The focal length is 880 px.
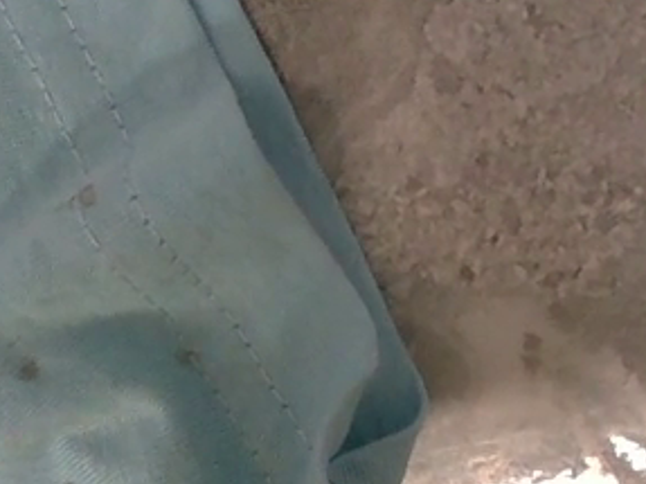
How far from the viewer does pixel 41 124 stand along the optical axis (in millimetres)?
118

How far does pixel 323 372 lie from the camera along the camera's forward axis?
11.9cm

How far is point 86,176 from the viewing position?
11.9 centimetres

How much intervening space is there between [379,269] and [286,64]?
27 millimetres

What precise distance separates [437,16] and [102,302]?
6.1cm

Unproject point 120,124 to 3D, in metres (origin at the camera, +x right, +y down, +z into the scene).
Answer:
(-0.026, -0.015, 0.115)

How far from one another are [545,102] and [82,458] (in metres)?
0.084

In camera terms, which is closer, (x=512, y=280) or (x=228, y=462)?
(x=512, y=280)

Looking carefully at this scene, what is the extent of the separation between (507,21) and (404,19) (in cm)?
1.2

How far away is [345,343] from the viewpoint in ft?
0.379

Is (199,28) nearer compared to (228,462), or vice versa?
(199,28)

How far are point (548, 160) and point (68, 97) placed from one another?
6.2cm

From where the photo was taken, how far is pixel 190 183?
117 mm

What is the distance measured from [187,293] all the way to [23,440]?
36 mm

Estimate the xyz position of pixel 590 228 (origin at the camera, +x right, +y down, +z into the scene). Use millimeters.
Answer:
(31, -2, 103)

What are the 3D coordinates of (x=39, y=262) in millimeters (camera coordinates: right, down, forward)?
(-40, 3, 124)

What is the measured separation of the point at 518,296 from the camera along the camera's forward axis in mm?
107

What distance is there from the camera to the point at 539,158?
102 mm

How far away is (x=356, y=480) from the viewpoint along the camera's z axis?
10.7cm

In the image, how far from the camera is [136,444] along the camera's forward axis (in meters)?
0.128
